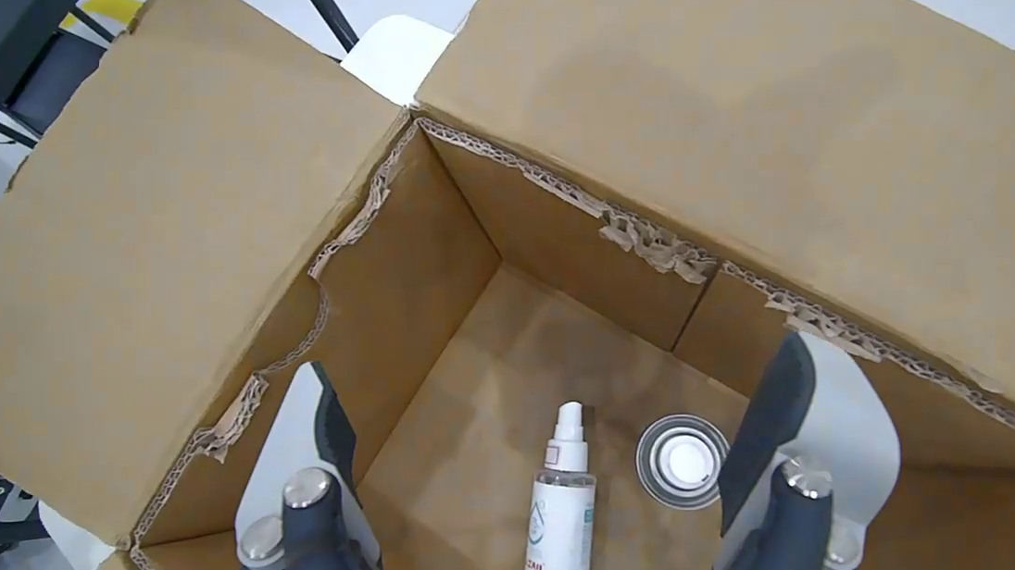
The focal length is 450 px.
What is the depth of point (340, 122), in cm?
18.4
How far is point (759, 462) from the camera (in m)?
0.085
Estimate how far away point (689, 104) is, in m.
0.167
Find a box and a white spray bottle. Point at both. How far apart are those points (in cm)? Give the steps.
Box: at (560, 229), depth ~ 22.2 cm
White spray bottle: at (560, 541), depth ~ 25.7 cm
Difference in the image plane ~ 17.3 cm
Depth difference = 25.7 - 22.2 = 3.5 cm
Total distance = sqrt(difference in the image plane**2 + depth difference**2) = sqrt(17.3**2 + 3.5**2) = 17.7 cm
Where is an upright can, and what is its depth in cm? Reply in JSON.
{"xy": [682, 463], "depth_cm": 28.7}
